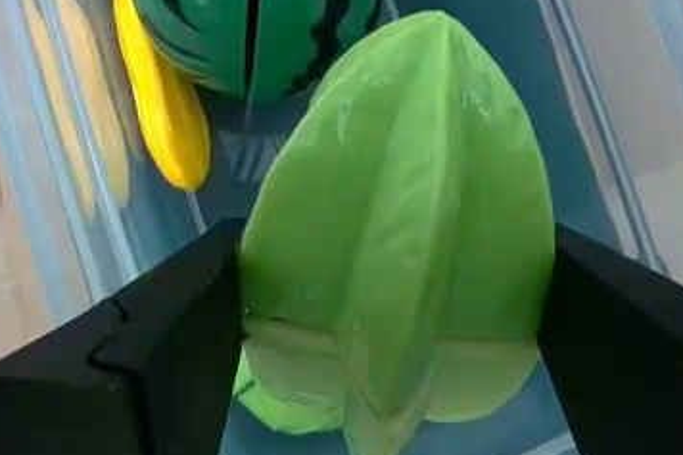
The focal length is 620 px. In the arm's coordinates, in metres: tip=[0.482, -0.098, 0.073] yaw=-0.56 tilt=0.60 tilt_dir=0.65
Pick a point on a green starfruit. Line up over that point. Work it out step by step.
Green starfruit: at (400, 225)
Spot straight below the gripper: (399, 252)
Offset right in the picture ~ -0.007 m
Offset up in the picture ~ 0.002 m
Picture right, in the arm's axes = (cos(yaw), sin(yaw)) = (cos(-0.56), sin(-0.56)) = (0.847, -0.531)
Picture up, in the arm's axes = (-sin(yaw), cos(yaw)) = (0.531, 0.847)
Move = offset right * picture right + offset up * picture up = -0.007 * (0.847, -0.531) + 0.002 * (0.531, 0.847) = (-0.005, 0.005) m
Target = tip + move = (0.482, -0.098) + (-0.005, 0.005) = (0.477, -0.093) m
Length of the move = sqrt((-0.005)**2 + 0.005**2) = 0.007 m
Lined up already (within 0.02 m)? 0.007 < 0.02, so yes
